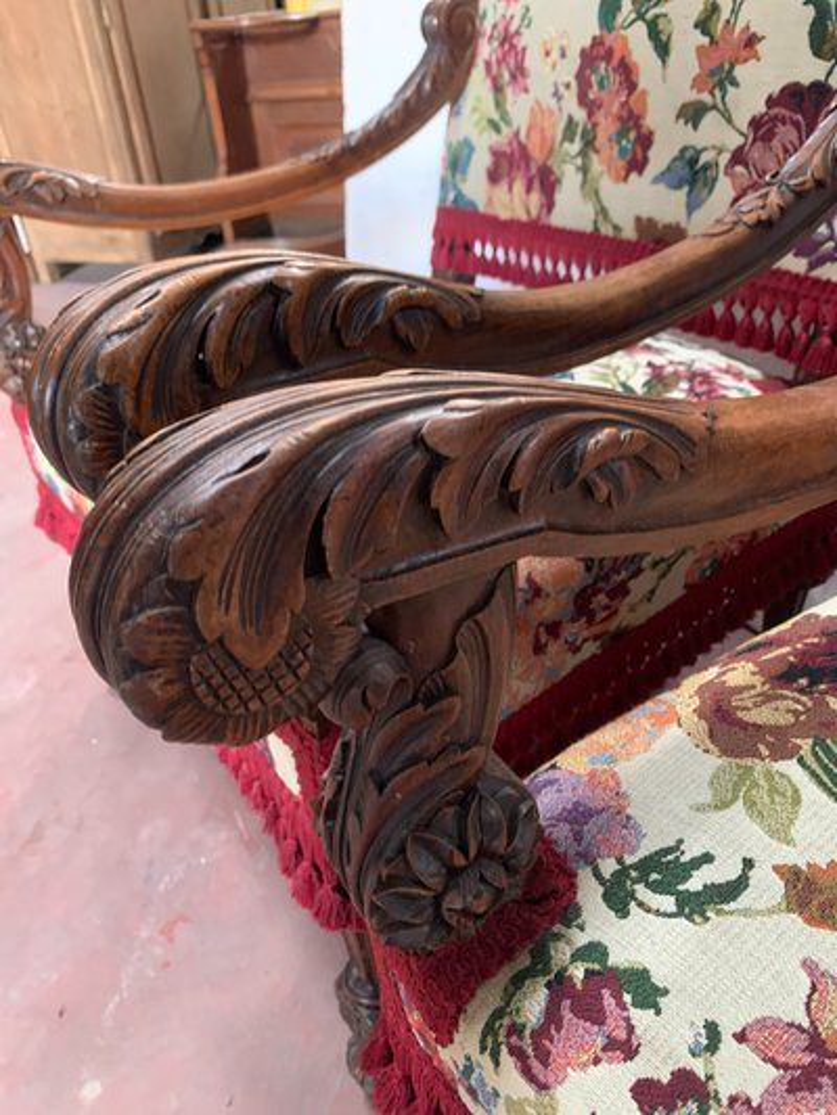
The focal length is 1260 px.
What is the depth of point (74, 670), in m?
1.437
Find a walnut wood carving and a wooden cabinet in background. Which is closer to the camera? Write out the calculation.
Walnut wood carving: pixel (427, 785), depth ≈ 49.7 cm
Wooden cabinet in background: pixel (277, 105), depth ≈ 232.8 cm
Compare the depths: 49.7 < 232.8
Answer: walnut wood carving
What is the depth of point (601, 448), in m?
0.463
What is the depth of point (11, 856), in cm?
116.2
